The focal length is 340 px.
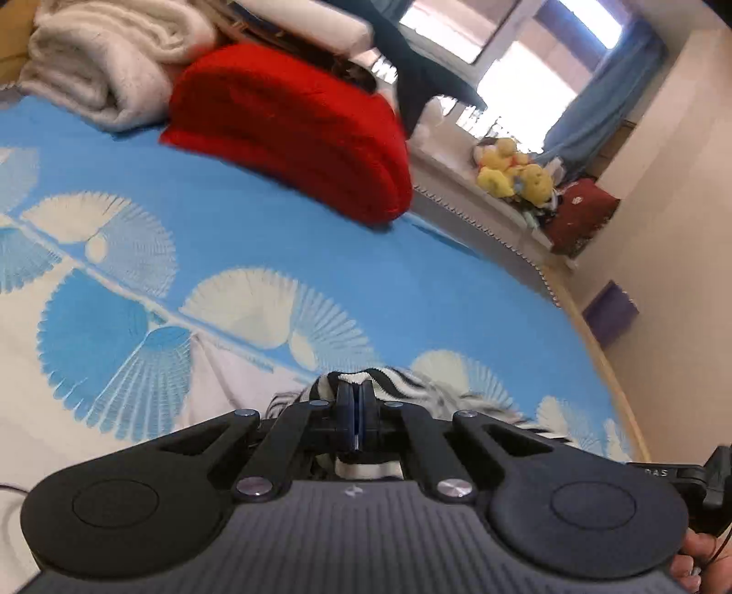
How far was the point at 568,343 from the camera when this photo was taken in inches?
35.76

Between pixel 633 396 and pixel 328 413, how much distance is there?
146.0cm

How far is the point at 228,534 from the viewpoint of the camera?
0.148 ft

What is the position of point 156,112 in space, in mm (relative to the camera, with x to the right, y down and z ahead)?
(-415, -402, 535)

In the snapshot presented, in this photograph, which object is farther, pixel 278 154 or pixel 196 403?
pixel 278 154

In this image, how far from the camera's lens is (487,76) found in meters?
1.502

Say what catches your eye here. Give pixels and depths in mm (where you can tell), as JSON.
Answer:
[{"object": "garment", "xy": [400, 387]}, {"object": "white blanket roll", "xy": [101, 60]}, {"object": "folded red knit", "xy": [298, 133], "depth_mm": 581}, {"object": "blue fan-patterned bedspread", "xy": [412, 293], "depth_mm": 633}]

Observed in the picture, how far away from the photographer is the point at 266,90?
518 mm

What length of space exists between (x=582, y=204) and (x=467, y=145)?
613mm

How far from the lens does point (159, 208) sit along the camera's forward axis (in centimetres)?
44.0

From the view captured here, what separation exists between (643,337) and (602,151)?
41.96 inches

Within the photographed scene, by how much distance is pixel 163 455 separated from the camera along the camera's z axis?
0.064 metres

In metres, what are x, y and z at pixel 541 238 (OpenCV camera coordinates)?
(0.774, -0.282, 1.252)

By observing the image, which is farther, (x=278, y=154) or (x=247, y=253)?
(x=278, y=154)

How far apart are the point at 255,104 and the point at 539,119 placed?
1.801 m

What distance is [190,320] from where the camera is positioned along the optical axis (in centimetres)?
34.8

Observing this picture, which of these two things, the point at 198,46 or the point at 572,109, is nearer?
the point at 198,46

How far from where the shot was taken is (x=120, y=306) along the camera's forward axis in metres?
0.306
